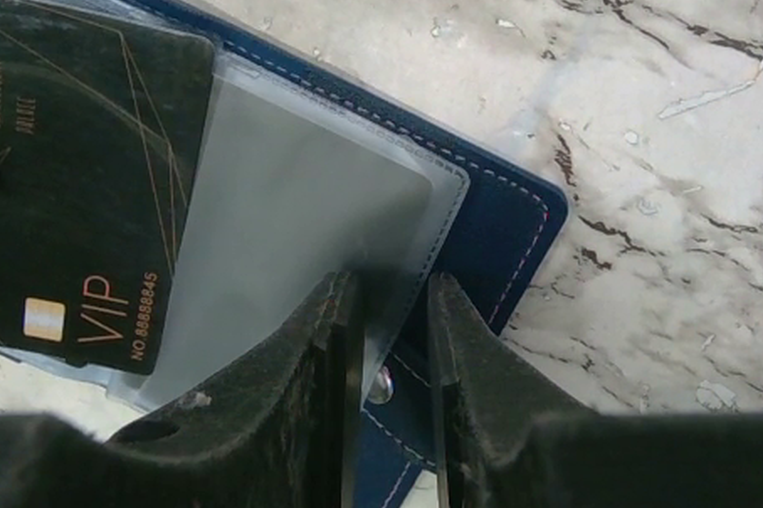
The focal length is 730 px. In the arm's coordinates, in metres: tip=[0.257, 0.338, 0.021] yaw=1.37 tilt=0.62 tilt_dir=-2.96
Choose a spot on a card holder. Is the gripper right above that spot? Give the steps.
Card holder: at (511, 216)
Spot straight below the gripper: (396, 284)
Error right in the picture ≈ 0.022 m
Error up in the picture ≈ 0.016 m
Picture right, in the arm's axes = (cos(yaw), sin(yaw)) = (cos(1.37), sin(1.37)) = (0.199, 0.980)
Picture up, in the arm's axes = (-sin(yaw), cos(yaw)) = (-0.980, 0.199)
Move = error right · picture right + error up · picture up = 0.022 · (0.199, 0.980) + 0.016 · (-0.980, 0.199) = (-0.011, 0.025) m
Target = tip + move = (0.257, 0.338) + (-0.011, 0.025) = (0.246, 0.363) m
Length of the move = √((-0.011)² + 0.025²) = 0.027 m
Lined up (within 0.02 m)? 0.027 ≥ 0.02, so no
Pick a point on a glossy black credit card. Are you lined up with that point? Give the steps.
Glossy black credit card: at (71, 86)
Spot straight below the gripper: (396, 284)
Error right in the picture ≈ -0.063 m
Error up in the picture ≈ 0.041 m
Picture right, in the arm's axes = (cos(yaw), sin(yaw)) = (cos(1.37), sin(1.37)) = (0.199, 0.980)
Picture up, in the arm's axes = (-sin(yaw), cos(yaw)) = (-0.980, 0.199)
Move = error right · picture right + error up · picture up = -0.063 · (0.199, 0.980) + 0.041 · (-0.980, 0.199) = (-0.053, -0.054) m
Target = tip + move = (0.257, 0.338) + (-0.053, -0.054) = (0.204, 0.284) m
Length of the move = √((-0.053)² + (-0.054)²) = 0.076 m
Lined up (within 0.02 m)? 0.076 ≥ 0.02, so no
